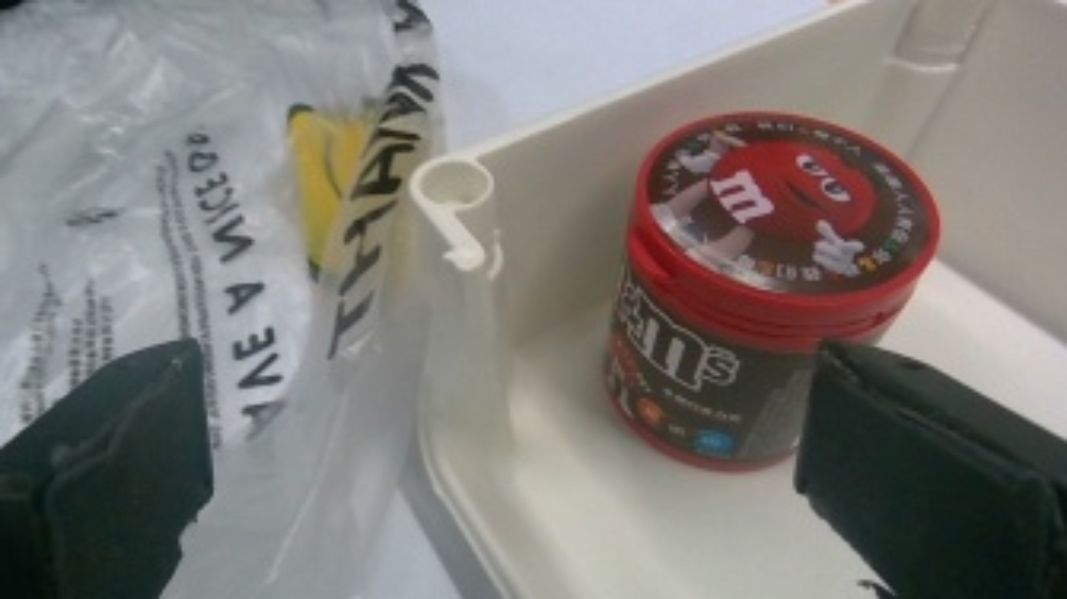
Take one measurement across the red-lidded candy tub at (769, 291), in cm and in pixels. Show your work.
Actual span ≈ 9.3 cm
Edge pixels: (651, 443), (836, 127)
Apparent span = √((836 − 651)² + (443 − 127)²) = 366 px
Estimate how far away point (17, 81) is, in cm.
31.0
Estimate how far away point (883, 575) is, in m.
0.08
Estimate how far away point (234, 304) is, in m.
0.24
